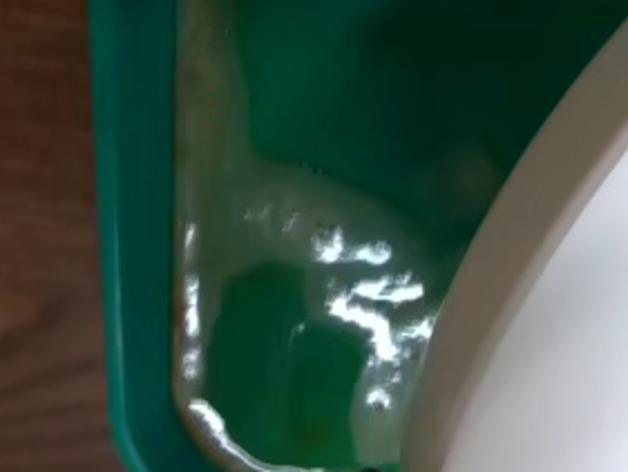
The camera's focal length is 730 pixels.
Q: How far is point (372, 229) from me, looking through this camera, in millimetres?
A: 156 millimetres.
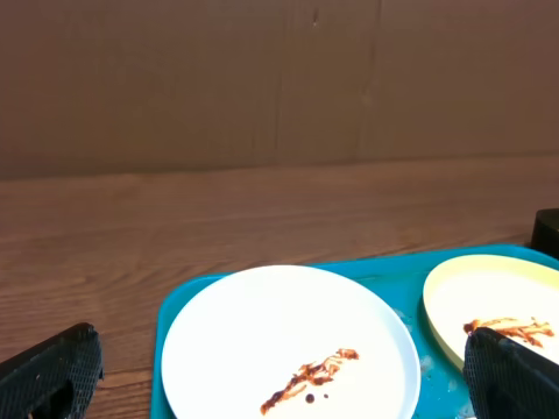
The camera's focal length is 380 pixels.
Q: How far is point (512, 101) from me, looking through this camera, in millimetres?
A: 674 millimetres.
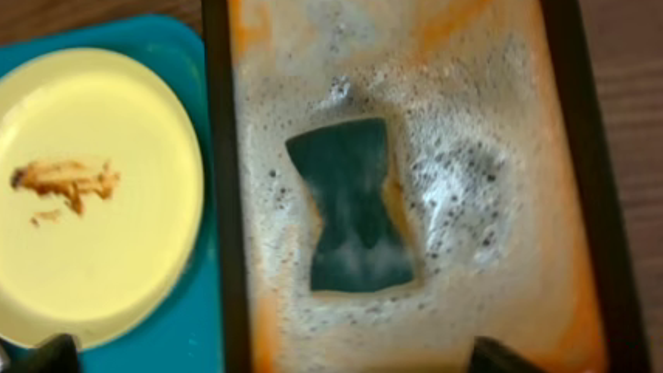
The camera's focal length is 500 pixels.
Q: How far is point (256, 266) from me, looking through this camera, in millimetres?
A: 277 millimetres.
